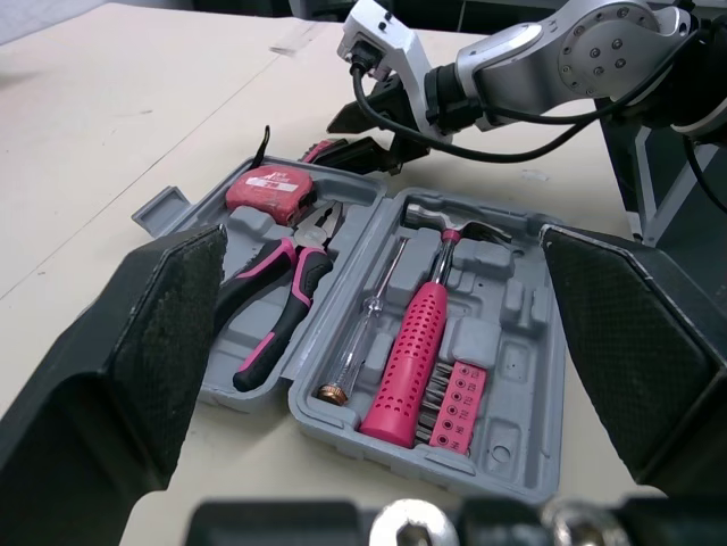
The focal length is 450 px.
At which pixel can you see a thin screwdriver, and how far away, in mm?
[365, 329], 238 mm

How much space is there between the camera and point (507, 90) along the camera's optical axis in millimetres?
289

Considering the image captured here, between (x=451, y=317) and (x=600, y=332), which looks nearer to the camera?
(x=600, y=332)

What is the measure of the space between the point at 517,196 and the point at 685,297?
1.075 ft

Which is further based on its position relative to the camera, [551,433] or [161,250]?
[551,433]

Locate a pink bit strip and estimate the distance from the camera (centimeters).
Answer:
(448, 398), 20.3 centimeters

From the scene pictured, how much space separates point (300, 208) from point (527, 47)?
0.598ft

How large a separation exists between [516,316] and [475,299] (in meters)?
0.03

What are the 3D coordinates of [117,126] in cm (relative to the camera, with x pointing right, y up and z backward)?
(-26.9, 16.1, -47.8)

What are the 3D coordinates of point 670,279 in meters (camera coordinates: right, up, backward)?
(0.046, -0.001, -0.065)

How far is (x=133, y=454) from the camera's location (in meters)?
0.06

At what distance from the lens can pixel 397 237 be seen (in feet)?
1.00

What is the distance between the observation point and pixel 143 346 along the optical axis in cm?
6.1

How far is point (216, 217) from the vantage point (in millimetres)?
320

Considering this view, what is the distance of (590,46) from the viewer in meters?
0.25

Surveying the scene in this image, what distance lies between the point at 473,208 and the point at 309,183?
0.12 meters

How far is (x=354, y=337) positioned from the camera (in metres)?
0.23

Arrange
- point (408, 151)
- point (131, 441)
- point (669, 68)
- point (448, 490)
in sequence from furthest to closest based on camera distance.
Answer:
point (408, 151)
point (669, 68)
point (448, 490)
point (131, 441)

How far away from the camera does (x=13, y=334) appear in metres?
0.26
